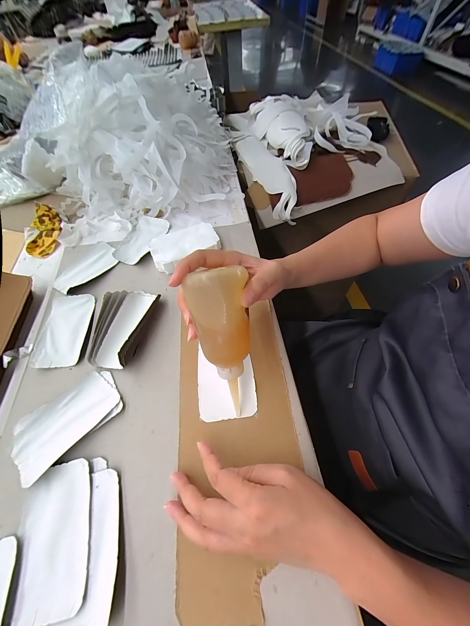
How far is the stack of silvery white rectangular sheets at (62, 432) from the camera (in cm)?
27.8
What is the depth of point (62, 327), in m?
0.344
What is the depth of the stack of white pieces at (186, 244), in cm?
41.4
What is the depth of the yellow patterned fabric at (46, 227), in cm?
46.0
